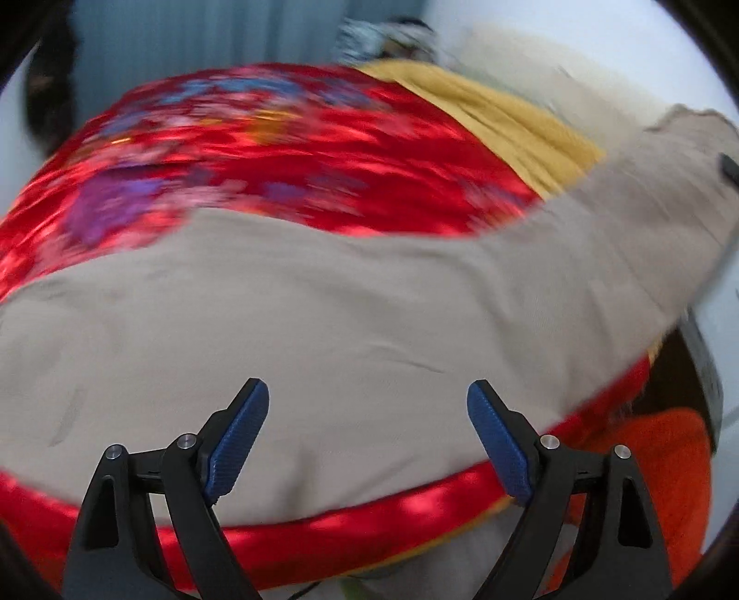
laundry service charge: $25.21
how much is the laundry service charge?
it's $25.21
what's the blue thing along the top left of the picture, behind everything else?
it looks like a blue curtain.
the surface at column 511, row 139 further from lens than the surface at column 468, row 459
(yes/no)
Yes
I need to know which is nearer the camera, the red floral bedcover at column 277, row 162 or the beige pants at column 324, row 323.
The beige pants
Depth check: which is nearer the camera, the bed at column 499, row 116 or the surface at column 432, row 251?
The surface at column 432, row 251
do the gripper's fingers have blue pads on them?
yes, both fingers have blue pads.
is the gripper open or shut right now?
open
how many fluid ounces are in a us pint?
there are 16 us fluid ounces in a us pint.
